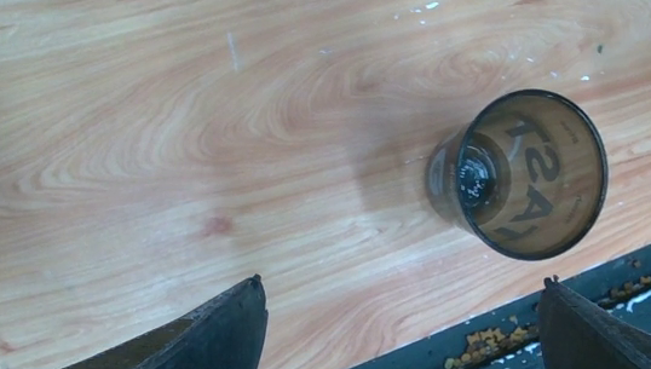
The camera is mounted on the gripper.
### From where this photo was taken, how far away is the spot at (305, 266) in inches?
Approx. 13.2 inches

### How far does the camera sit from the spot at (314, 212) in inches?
Approx. 13.3 inches

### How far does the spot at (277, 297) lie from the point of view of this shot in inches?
Approx. 13.1 inches

